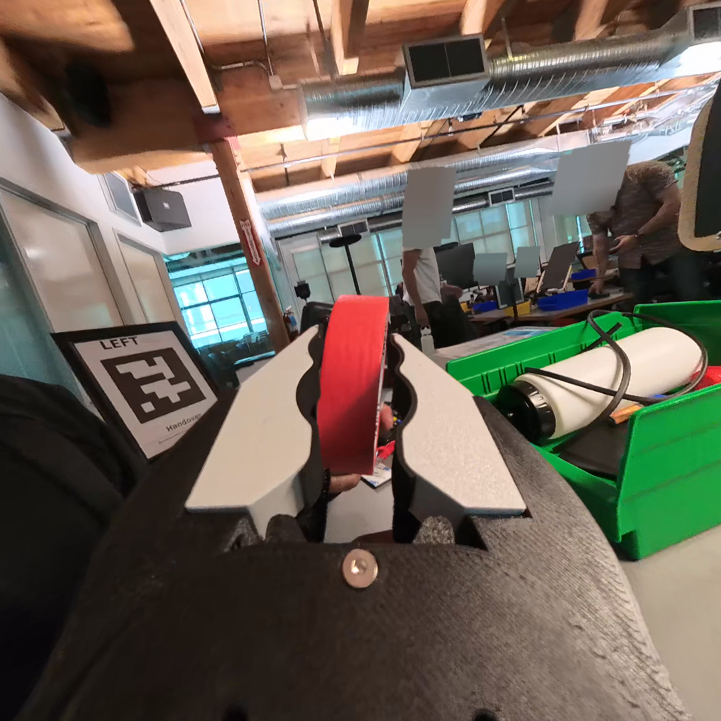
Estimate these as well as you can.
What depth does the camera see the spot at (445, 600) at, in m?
0.05 meters.
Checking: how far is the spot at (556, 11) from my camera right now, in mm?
2958 millimeters.
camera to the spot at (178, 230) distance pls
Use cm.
397 centimeters.
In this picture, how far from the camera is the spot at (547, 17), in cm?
300 centimeters.
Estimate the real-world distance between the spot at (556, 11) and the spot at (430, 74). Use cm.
196 centimeters.
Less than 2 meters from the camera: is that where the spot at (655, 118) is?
No.
